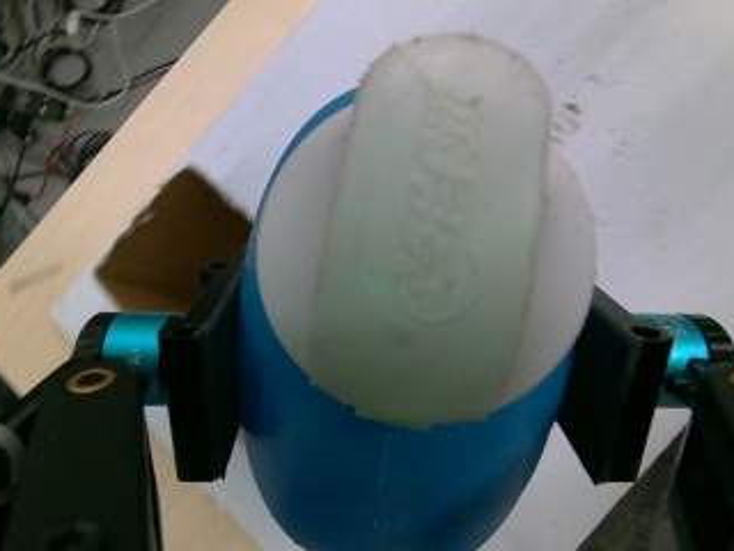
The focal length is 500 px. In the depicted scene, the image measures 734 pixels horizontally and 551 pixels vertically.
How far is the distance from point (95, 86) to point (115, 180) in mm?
977

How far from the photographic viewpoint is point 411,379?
0.216 feet

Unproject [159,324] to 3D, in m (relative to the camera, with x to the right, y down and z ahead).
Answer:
(-0.035, 0.008, 0.083)

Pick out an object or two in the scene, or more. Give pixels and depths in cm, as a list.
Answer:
- blue shoulder (388, 471): 8.0 cm
- white cap (441, 230): 6.2 cm

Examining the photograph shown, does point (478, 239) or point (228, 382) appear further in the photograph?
point (228, 382)

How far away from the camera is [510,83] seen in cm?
6.3

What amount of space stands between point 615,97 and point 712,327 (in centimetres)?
43.6

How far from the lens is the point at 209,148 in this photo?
1.624ft

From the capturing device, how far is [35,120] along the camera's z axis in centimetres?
127.7

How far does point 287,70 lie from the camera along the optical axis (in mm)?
495

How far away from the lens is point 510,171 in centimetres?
6.2

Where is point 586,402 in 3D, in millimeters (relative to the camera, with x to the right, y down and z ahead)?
(40, 23, 92)

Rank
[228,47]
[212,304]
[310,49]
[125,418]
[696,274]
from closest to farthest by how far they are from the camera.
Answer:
[125,418] < [212,304] < [696,274] < [310,49] < [228,47]

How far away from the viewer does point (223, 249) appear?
44.4 centimetres

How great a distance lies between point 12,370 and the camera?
509 mm

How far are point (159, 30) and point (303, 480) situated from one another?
58.74 inches

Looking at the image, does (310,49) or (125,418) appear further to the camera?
(310,49)

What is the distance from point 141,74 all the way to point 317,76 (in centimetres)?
102.3
